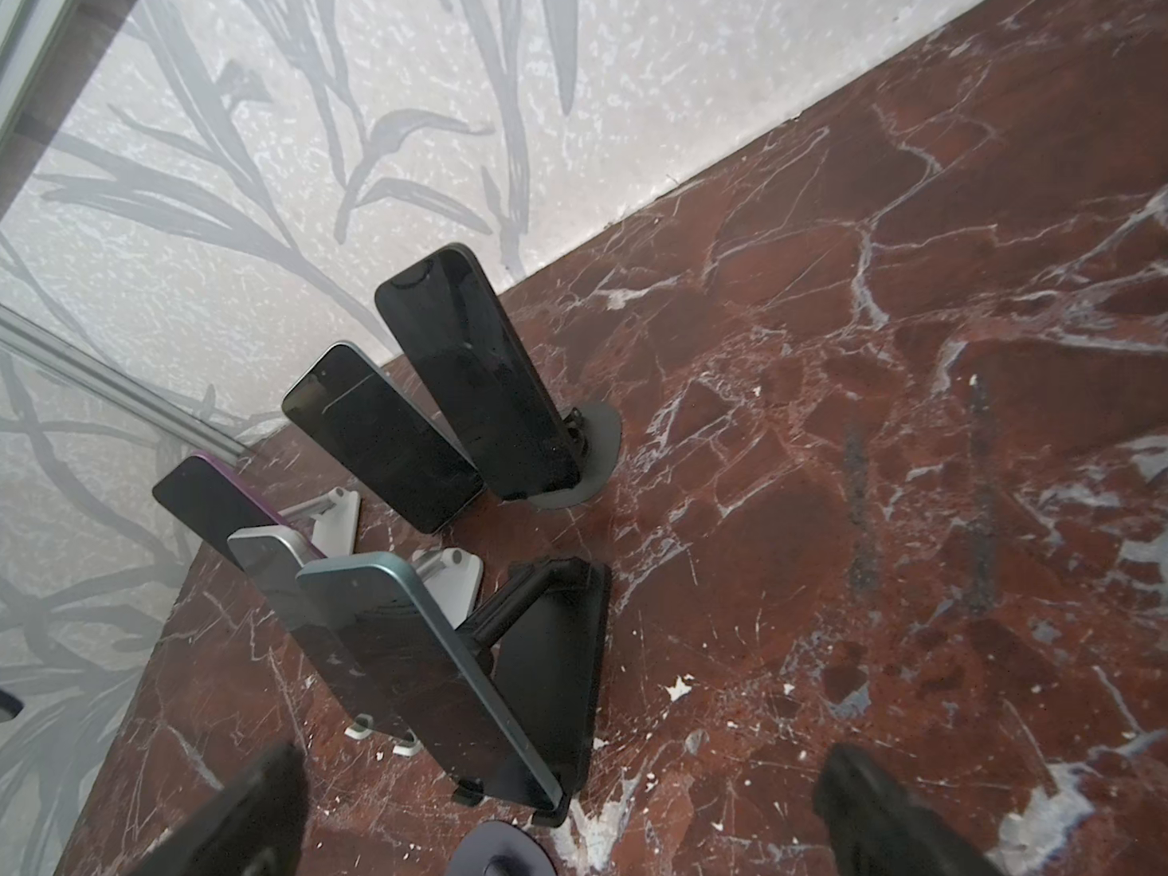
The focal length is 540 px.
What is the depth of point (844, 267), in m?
0.33
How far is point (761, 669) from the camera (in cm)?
24.7
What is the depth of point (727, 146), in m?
0.47
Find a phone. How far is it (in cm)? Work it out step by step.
Location: (344, 404)
Edges: (310, 370), (454, 515)
Size in pixels = sqrt((454 - 310)^2 + (515 - 370)^2) = 204 px
Actual size: about 14.4 cm
Depth = focal length * actual size / size in pixels = 540 * 14.4 / 204 = 38.1 cm
